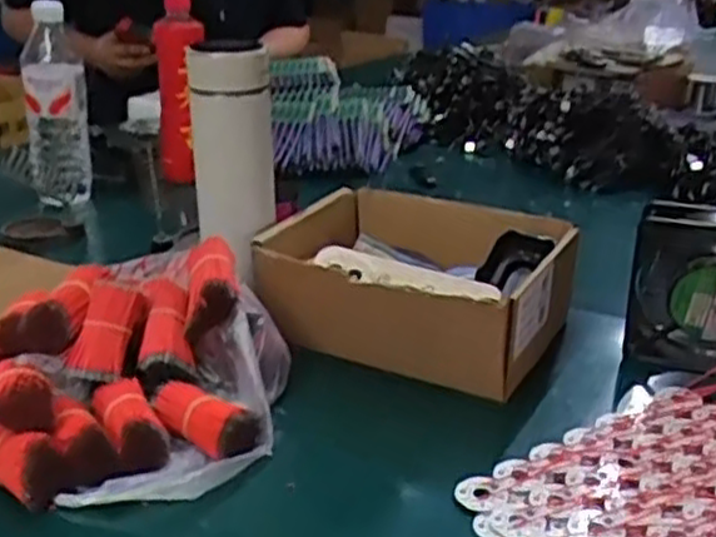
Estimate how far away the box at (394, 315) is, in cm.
71.0
